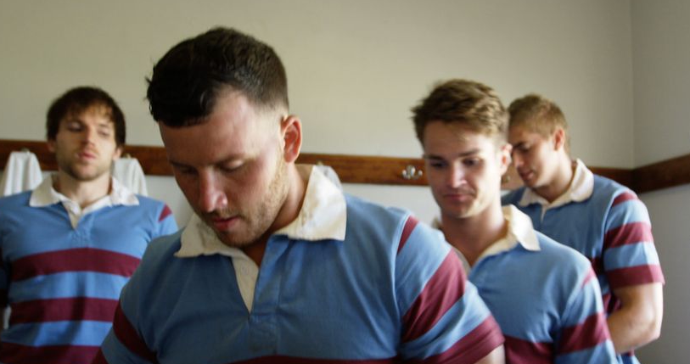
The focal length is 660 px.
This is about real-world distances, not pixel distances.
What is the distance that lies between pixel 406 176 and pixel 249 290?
200 centimetres

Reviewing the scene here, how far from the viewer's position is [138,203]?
210 cm

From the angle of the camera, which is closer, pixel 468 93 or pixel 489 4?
pixel 468 93

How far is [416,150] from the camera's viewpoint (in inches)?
118

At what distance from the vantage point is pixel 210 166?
959 mm

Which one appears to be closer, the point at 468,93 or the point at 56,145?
the point at 468,93

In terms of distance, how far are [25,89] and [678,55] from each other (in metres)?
2.75

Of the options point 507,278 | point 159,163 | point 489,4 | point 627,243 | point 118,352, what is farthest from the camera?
point 489,4

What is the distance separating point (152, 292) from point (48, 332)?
3.24 ft

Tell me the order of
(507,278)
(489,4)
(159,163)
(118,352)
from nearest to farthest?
(118,352), (507,278), (159,163), (489,4)

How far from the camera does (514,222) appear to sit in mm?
1504

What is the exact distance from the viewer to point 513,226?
58.5 inches

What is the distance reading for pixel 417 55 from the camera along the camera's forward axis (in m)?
3.06

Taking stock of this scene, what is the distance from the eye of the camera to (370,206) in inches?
41.3

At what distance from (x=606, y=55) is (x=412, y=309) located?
276 centimetres

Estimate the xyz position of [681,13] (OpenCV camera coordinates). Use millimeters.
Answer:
(1490, -749, 2861)

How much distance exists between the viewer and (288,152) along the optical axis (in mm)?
1058

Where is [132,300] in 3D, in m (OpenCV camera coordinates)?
(-0.35, 0.20, 1.10)

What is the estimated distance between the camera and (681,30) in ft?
9.38

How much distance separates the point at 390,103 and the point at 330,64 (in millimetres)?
322

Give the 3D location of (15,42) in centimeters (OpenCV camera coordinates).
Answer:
(-128, -54, 266)

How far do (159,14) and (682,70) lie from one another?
227cm

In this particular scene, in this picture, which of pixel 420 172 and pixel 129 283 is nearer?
pixel 129 283
